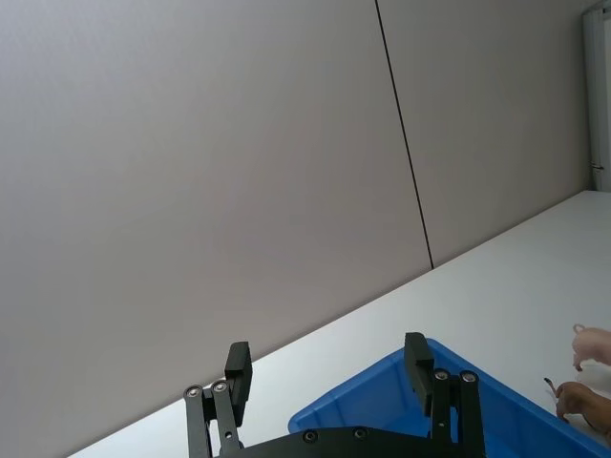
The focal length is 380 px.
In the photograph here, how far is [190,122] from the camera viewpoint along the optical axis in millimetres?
498

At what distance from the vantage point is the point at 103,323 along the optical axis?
496mm

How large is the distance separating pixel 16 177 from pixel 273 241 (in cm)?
32.9

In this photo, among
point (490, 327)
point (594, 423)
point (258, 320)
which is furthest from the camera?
point (258, 320)

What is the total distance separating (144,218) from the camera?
0.49m

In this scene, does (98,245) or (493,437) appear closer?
(493,437)

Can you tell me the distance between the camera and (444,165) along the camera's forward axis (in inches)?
26.39

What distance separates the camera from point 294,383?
51.4 centimetres

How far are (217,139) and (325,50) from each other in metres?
0.21

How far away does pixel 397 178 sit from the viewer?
63.8cm

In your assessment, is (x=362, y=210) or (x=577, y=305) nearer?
(x=577, y=305)

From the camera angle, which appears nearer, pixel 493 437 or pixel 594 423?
pixel 594 423

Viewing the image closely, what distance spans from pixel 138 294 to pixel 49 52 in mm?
311

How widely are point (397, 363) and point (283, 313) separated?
24.3 cm

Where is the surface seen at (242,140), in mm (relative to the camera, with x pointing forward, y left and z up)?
(529, 90, 116)

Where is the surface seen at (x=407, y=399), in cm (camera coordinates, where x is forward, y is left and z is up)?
(40.7, -10.9, -19.1)

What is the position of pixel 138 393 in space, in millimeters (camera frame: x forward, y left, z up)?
(529, 238, -241)

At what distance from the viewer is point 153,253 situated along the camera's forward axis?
50.7 cm

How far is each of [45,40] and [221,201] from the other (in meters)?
0.27

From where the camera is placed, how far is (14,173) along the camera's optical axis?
432 mm

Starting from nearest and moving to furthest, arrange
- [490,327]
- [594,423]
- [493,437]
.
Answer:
1. [594,423]
2. [493,437]
3. [490,327]

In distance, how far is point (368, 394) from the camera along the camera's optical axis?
15.09 inches

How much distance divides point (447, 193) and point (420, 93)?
184mm
